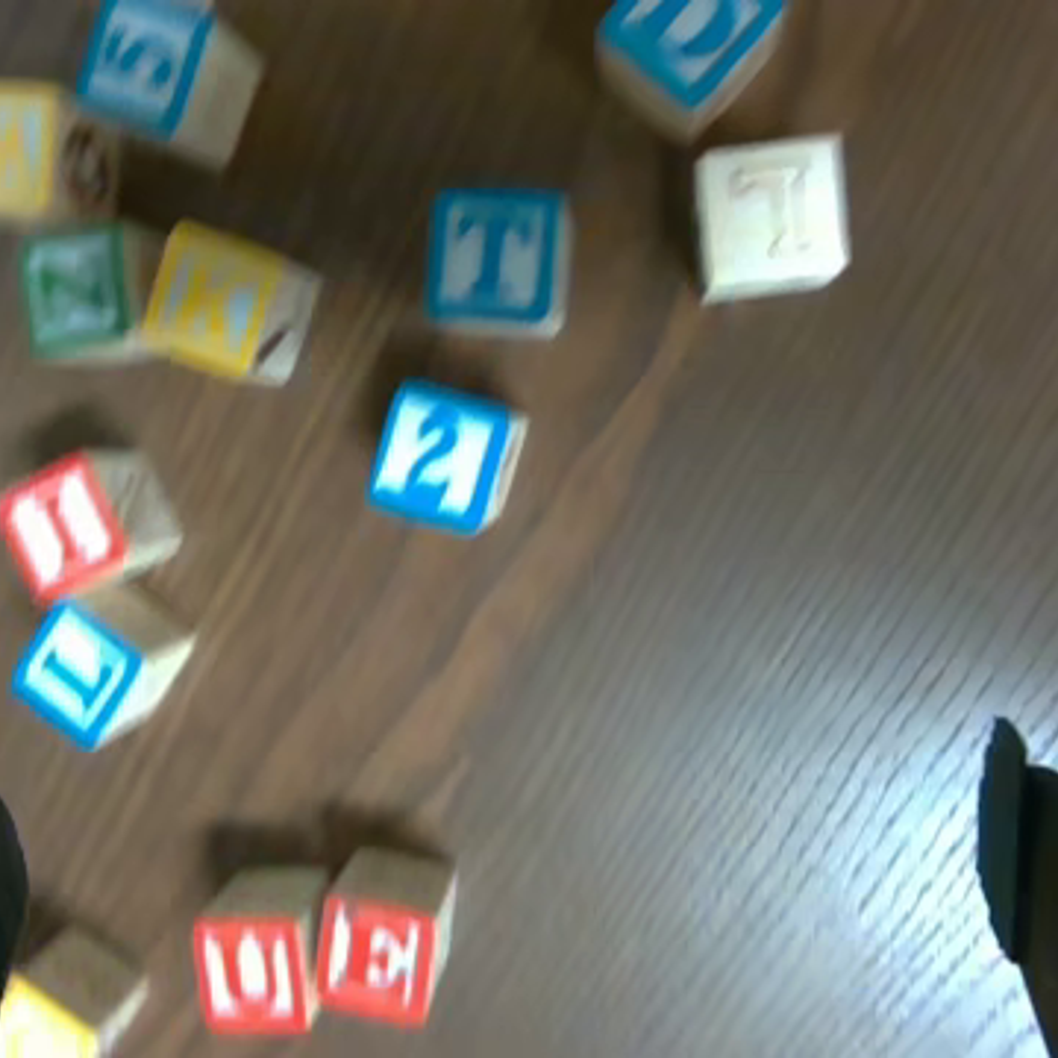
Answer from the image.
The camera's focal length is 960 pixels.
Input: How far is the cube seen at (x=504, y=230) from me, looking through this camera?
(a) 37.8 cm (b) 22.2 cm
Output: b
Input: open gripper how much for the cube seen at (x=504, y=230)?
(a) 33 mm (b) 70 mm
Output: a
